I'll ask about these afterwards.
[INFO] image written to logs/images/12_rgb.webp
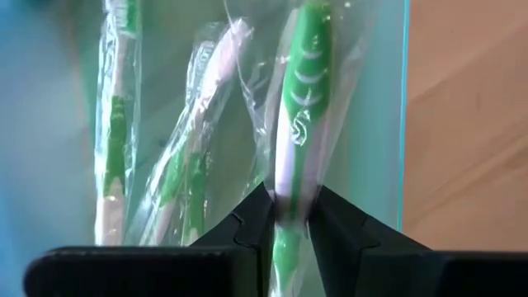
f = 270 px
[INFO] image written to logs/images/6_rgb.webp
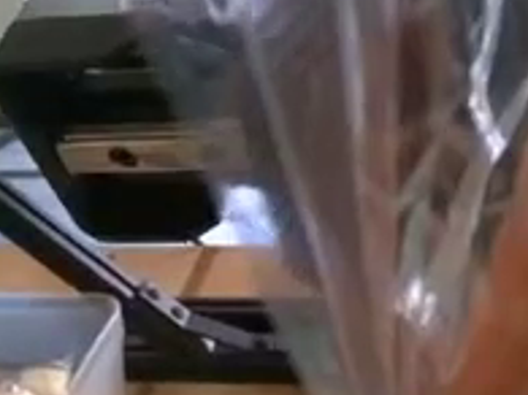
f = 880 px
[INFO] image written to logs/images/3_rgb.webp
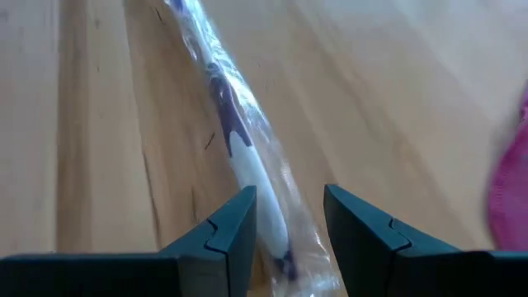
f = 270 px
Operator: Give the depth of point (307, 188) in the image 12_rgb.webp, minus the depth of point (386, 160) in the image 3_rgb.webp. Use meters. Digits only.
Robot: -0.047
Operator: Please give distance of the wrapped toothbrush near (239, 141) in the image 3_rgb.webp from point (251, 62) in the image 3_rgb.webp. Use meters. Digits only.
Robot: 0.056
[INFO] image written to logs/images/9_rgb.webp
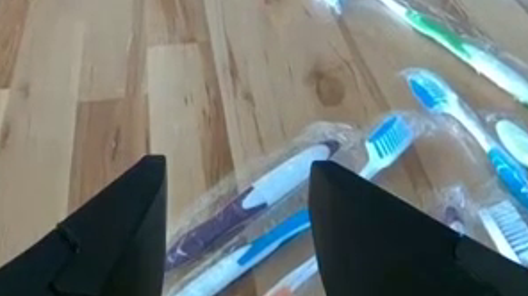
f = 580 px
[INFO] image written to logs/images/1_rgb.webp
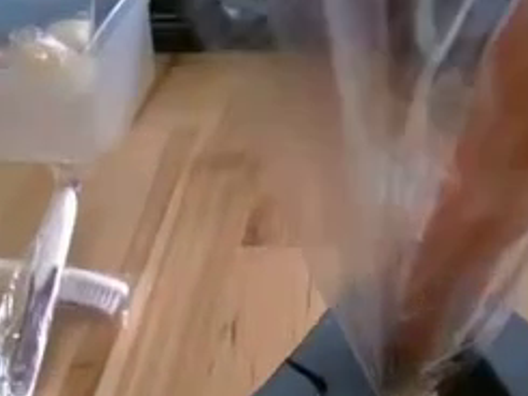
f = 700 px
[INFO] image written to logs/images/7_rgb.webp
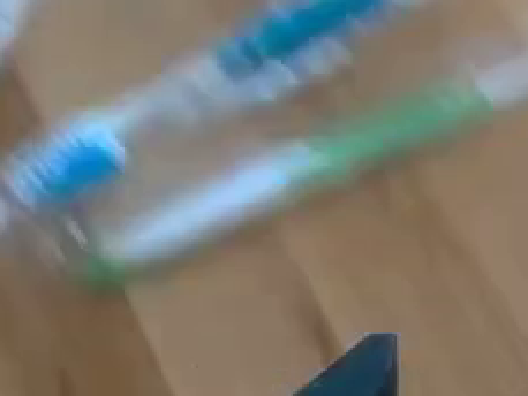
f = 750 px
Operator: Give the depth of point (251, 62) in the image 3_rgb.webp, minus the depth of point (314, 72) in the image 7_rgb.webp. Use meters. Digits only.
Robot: -0.060
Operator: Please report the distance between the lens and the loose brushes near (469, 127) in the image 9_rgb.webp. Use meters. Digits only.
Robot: 0.328
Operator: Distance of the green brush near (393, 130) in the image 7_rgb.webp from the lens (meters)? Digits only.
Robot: 0.213
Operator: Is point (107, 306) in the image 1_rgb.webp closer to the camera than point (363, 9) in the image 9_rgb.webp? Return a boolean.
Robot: true
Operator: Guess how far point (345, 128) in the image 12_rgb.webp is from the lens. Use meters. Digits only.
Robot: 0.165
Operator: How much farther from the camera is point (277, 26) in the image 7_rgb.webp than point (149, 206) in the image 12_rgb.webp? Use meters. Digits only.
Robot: 0.068
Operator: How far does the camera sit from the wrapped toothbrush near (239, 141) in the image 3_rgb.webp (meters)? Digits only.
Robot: 0.135
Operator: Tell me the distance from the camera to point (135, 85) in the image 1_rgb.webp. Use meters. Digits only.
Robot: 0.437
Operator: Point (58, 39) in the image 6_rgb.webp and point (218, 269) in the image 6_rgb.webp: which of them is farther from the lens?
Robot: point (218, 269) in the image 6_rgb.webp
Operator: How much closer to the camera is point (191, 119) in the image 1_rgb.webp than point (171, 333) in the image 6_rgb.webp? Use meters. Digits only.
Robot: 0.120
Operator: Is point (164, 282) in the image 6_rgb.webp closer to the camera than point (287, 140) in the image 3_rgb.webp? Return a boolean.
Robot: false
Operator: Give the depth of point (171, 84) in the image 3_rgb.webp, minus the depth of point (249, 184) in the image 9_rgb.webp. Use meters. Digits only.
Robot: -0.143
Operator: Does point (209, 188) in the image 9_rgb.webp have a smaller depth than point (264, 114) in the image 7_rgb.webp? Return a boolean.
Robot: false
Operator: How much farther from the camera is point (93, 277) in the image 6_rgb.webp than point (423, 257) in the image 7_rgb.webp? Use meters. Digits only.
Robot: 0.342
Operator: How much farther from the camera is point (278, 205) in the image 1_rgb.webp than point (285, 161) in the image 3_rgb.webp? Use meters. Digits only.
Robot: 0.228
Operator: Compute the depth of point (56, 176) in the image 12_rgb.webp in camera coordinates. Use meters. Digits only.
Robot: 0.162
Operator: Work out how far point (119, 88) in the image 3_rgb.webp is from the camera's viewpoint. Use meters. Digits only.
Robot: 0.157
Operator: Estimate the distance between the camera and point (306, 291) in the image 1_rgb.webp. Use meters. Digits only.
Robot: 0.318
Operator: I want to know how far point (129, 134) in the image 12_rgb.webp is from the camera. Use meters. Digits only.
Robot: 0.154
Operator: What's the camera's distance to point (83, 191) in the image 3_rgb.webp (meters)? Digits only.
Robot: 0.130
